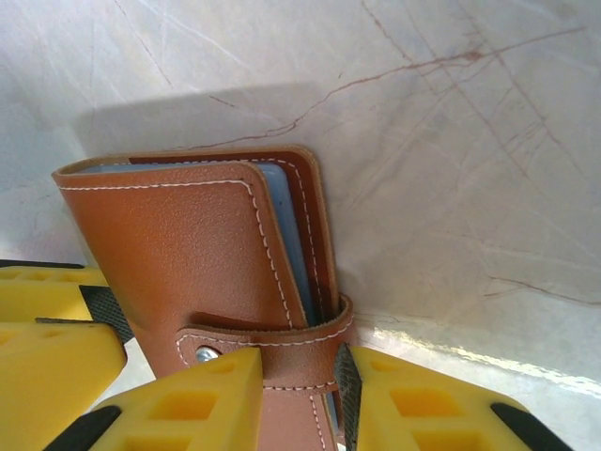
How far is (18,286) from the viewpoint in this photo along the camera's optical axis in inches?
5.07

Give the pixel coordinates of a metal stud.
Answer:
(202, 354)

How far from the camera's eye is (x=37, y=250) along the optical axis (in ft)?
0.558

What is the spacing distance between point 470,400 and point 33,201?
16.6 cm

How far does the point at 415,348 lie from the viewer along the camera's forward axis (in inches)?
3.81

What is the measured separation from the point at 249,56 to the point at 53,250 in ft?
0.451

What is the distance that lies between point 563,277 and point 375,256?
1.47 inches

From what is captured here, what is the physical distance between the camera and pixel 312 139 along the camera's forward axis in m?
0.080

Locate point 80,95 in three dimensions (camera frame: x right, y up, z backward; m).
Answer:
(-0.062, 0.038, -0.105)

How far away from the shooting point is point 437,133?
6.8cm

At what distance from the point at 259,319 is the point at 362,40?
6.3 centimetres

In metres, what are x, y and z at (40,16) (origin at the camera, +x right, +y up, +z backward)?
(-0.067, 0.056, -0.097)

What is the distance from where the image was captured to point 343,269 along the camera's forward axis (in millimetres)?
94

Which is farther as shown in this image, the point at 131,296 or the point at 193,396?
the point at 131,296

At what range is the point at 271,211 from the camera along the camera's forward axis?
7.5 centimetres

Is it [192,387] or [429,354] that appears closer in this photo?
[192,387]

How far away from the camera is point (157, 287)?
9.6cm

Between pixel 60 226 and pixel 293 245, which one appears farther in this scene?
pixel 60 226
